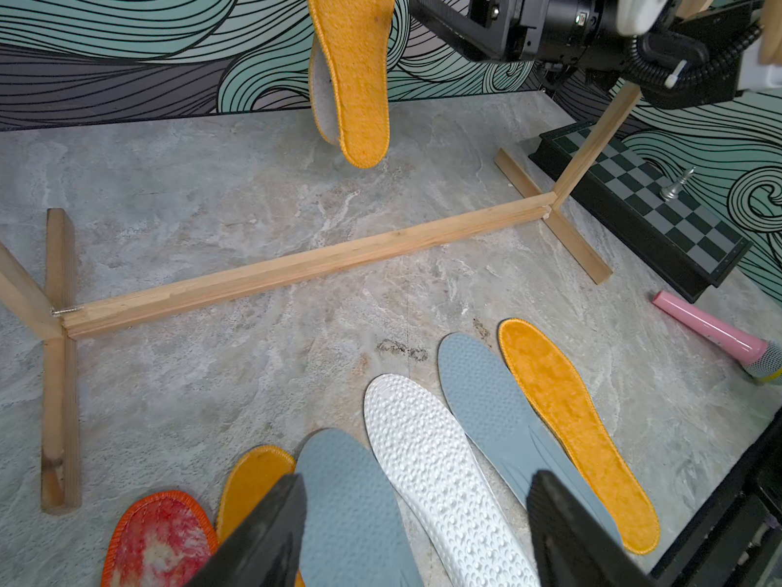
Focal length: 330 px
end effector to the paler insole at (x=422, y=449) axial ... 15.1 cm
